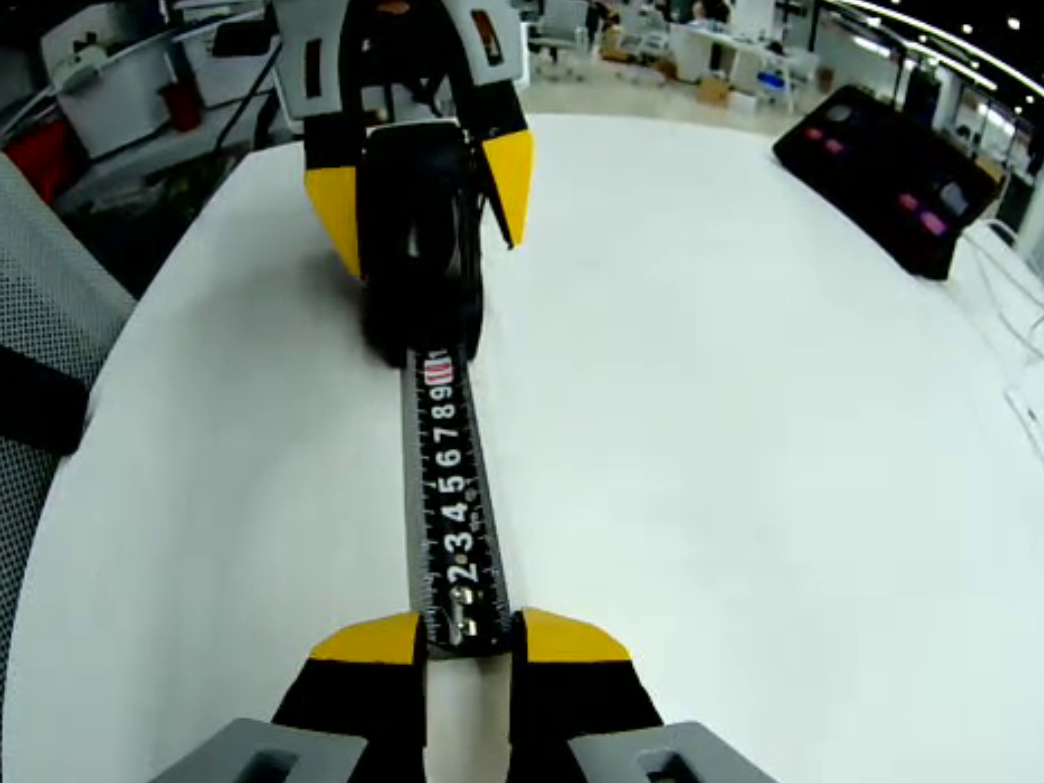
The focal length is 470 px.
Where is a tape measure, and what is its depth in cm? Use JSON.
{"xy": [461, 598], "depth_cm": 12.0}
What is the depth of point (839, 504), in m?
0.14
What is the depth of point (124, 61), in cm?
70.5
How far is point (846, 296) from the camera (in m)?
0.23
